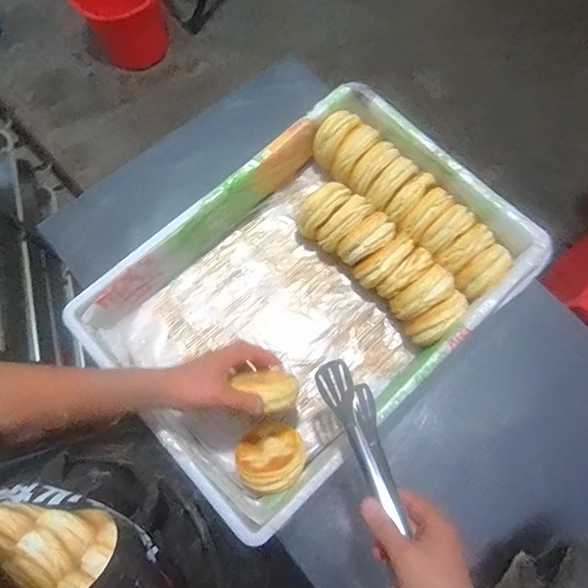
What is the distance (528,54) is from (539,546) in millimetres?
2014

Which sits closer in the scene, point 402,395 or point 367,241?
point 402,395

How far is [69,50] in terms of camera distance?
195.2cm

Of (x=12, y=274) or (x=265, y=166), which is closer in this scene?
(x=265, y=166)

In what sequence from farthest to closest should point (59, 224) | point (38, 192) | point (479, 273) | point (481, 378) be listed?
point (38, 192), point (59, 224), point (481, 378), point (479, 273)

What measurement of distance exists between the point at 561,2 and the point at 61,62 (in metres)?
2.205

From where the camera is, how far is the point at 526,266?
0.648 meters

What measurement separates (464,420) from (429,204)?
35.2 cm

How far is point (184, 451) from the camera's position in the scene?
0.570 meters

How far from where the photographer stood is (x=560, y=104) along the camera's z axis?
1.835 meters

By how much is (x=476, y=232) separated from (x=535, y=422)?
0.321 m

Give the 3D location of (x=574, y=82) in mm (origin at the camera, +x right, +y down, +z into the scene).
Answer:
(1165, -880, 1848)

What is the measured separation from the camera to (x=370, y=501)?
1.443ft

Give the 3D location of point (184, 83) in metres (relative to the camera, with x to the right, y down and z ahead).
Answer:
(-0.466, -0.894, 1.884)

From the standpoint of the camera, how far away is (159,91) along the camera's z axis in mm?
1904

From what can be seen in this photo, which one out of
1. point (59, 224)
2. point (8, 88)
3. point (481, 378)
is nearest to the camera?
point (481, 378)

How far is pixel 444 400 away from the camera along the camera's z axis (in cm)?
71.3

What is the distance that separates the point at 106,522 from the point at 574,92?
2.227 m

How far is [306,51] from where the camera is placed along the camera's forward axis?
6.155 feet

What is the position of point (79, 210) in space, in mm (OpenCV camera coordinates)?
(-394, -153, 817)

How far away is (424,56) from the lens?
6.344ft

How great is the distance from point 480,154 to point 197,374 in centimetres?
165.8

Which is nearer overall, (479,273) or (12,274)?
(479,273)
